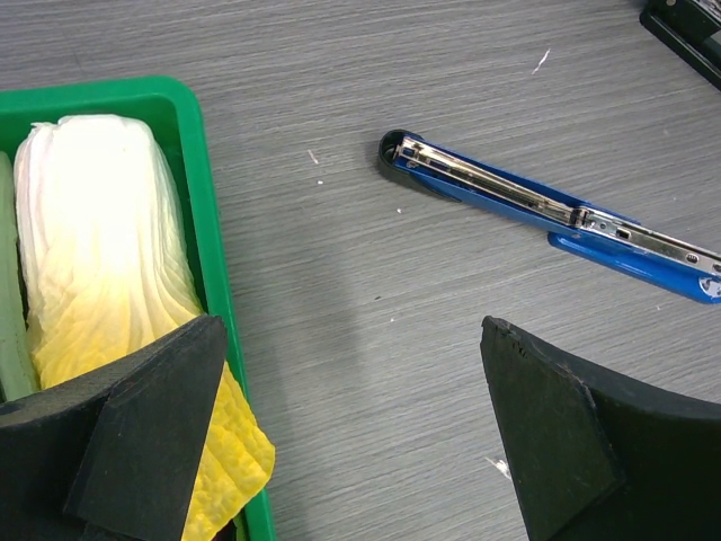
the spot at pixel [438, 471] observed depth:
291 millimetres
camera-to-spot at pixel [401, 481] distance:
286 millimetres
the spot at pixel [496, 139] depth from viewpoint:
314 millimetres
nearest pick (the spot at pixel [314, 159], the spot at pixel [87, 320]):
The spot at pixel [87, 320]
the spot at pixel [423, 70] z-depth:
308 millimetres
